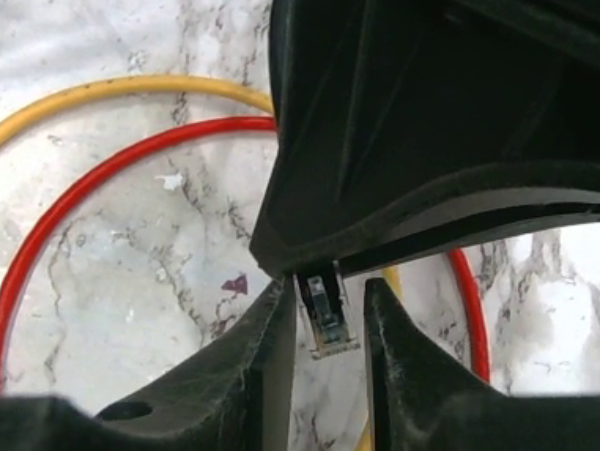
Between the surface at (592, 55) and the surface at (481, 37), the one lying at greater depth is the surface at (481, 37).
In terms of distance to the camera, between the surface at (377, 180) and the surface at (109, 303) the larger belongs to the surface at (109, 303).
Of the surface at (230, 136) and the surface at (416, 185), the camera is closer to the surface at (416, 185).
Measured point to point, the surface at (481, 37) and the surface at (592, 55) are 30 millimeters apart.
